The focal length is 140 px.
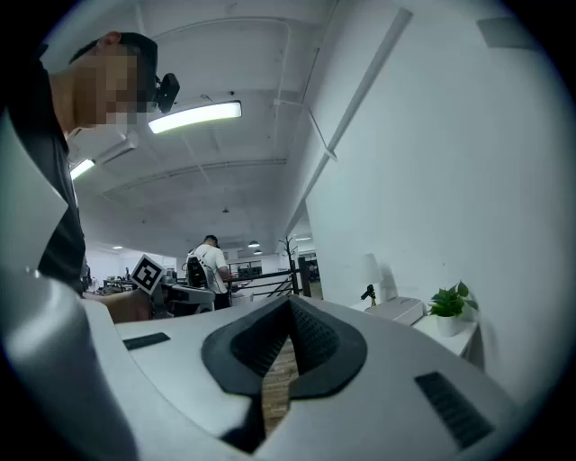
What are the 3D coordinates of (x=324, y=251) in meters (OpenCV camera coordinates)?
(0.449, 0.287, 1.706)

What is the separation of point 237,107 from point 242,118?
0.77 m

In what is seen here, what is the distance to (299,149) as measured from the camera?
6.680 ft

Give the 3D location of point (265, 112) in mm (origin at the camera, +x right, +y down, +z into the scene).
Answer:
(-406, -1929, 1824)

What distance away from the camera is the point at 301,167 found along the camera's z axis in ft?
6.71

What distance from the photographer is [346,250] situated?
121.1cm

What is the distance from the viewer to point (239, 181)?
338.6 cm

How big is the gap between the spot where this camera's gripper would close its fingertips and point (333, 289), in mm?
1652

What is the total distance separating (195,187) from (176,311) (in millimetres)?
3956

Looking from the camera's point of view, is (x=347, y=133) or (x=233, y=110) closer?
(x=347, y=133)

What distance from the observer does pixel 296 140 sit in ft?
6.87

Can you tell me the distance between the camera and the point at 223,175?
302.2cm

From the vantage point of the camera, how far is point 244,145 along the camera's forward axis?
2.40 m

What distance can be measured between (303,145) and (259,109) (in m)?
0.98

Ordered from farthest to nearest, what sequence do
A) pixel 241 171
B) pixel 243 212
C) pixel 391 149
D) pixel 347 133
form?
pixel 243 212 > pixel 241 171 > pixel 347 133 > pixel 391 149

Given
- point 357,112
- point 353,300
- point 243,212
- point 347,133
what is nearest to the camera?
point 357,112

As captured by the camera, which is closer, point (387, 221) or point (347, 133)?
point (387, 221)

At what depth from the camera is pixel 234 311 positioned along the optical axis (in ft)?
0.26

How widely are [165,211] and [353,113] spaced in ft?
18.39

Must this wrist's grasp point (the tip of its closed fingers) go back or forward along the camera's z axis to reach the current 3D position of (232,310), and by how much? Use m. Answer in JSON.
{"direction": "back", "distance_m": 0.026}

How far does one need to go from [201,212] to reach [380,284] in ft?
17.01

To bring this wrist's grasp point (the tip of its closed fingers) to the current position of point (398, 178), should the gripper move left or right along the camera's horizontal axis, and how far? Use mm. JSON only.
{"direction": "right", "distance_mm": 600}

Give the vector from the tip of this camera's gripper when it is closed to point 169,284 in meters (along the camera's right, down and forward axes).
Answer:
(-0.253, 0.066, 0.120)

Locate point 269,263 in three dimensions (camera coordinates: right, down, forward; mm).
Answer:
(-749, 1270, 4959)

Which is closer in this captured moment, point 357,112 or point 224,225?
point 357,112

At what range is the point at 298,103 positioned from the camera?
1486 mm

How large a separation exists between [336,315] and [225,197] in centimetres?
440.2
